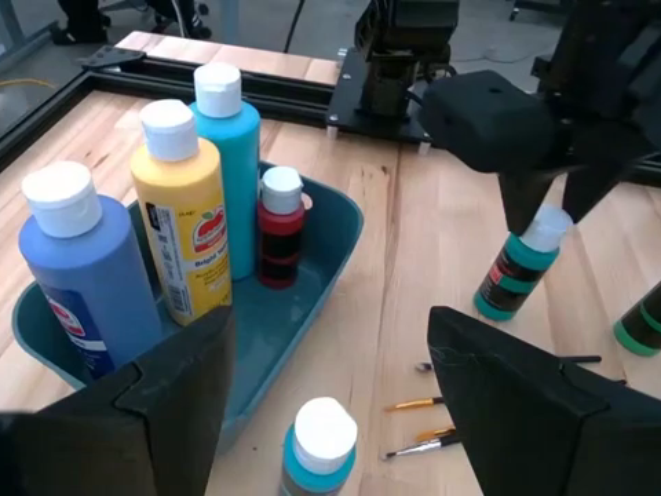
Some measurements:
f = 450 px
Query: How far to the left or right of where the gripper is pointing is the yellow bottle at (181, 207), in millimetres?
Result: 72 millimetres to the left
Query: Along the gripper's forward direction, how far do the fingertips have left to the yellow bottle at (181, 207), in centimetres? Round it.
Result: Approximately 14 centimetres
